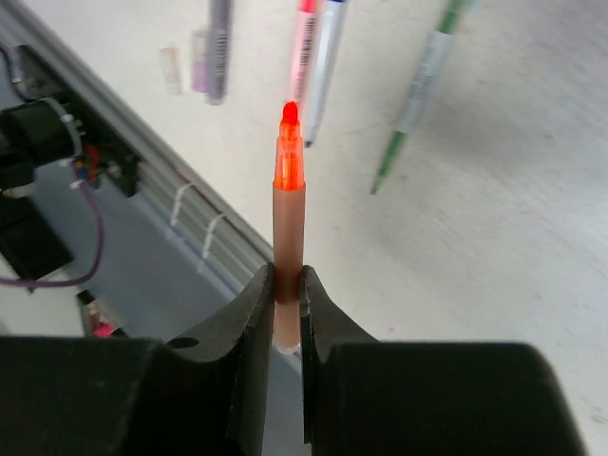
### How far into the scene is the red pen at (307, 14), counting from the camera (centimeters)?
19.0 cm

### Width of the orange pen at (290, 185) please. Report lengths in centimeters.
1.1 cm

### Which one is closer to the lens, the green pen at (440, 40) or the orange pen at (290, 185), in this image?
the orange pen

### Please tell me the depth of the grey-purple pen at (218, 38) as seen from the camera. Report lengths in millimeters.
231 mm

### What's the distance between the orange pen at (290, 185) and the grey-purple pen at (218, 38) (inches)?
6.4 in

